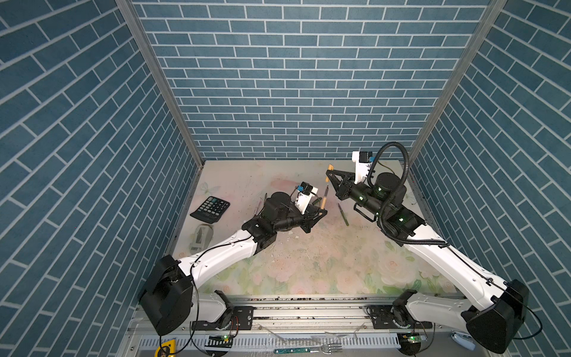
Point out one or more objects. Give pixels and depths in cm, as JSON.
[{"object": "green pen", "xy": [346, 221], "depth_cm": 99.4}, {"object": "black calculator", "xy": [210, 211], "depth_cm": 100.6}]
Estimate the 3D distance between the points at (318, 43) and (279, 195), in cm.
59.5
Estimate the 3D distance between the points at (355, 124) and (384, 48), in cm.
33.9
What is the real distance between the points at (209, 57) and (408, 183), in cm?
110.1
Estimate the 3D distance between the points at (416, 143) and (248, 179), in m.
0.916
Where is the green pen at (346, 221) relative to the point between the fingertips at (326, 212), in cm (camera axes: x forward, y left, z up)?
25.6, -12.6, -7.6
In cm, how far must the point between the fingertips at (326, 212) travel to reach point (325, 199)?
5.0
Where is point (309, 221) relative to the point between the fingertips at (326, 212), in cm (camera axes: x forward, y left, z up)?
-8.1, 6.1, -1.7
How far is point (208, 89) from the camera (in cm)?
94.2
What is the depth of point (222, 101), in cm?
98.8
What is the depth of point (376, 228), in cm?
98.0
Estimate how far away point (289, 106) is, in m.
1.003
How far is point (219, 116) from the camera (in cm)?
104.9
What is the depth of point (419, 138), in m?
1.138
